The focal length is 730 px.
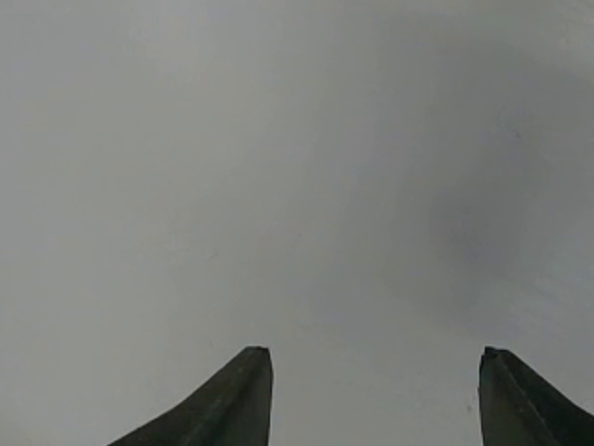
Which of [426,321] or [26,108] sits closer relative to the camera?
[426,321]

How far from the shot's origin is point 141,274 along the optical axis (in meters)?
0.34

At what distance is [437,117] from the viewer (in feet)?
0.81

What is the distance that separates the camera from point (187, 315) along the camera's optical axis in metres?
0.33

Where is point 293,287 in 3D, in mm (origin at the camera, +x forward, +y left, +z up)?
(296, 1, -26)

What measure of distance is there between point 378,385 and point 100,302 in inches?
5.57

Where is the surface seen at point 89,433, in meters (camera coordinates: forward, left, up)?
(0.384, 0.106, -0.109)

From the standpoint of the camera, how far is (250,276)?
30.6 cm

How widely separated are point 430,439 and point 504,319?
0.209ft

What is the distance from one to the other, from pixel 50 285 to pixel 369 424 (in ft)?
0.56

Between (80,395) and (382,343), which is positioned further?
(80,395)

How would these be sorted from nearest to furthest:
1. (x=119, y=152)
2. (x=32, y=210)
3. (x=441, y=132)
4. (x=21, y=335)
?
(x=441, y=132) < (x=119, y=152) < (x=32, y=210) < (x=21, y=335)

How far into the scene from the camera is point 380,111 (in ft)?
0.84

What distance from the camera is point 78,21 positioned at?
311 mm

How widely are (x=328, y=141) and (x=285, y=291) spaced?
66mm

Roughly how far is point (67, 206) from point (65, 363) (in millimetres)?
85

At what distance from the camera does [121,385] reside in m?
0.36

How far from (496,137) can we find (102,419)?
249 mm

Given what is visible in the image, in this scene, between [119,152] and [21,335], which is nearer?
[119,152]

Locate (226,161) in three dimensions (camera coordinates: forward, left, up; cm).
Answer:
(29.5, 2.7, 2.4)

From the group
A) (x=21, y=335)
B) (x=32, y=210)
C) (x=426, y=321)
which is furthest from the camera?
(x=21, y=335)

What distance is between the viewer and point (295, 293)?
29.7 centimetres

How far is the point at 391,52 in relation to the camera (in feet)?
0.82
